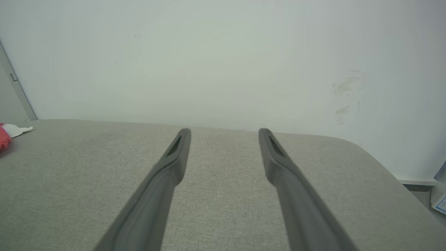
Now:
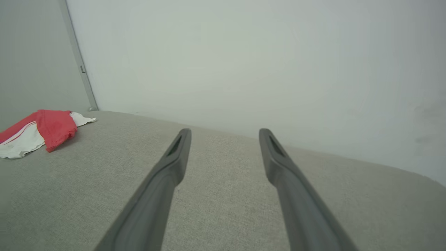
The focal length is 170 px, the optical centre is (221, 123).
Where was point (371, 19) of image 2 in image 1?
[289, 11]
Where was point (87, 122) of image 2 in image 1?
[23, 132]
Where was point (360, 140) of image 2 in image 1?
[296, 117]
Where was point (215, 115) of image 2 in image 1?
[167, 111]
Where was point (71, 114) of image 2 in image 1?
[4, 126]
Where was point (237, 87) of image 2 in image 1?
[184, 81]
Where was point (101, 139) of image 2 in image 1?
[39, 146]
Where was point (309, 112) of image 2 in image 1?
[251, 97]
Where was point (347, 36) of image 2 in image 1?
[272, 27]
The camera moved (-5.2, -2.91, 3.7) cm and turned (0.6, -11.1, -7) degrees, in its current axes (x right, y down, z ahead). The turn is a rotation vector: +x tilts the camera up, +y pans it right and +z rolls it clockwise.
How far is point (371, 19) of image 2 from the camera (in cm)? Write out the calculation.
Match in image 1: (289, 11)
Lens distortion: too large to triangulate
Depth ≈ 42.1 cm
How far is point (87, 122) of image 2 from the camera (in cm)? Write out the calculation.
Match in image 1: (23, 132)
Lens distortion: too large to triangulate
Depth ≈ 52.0 cm
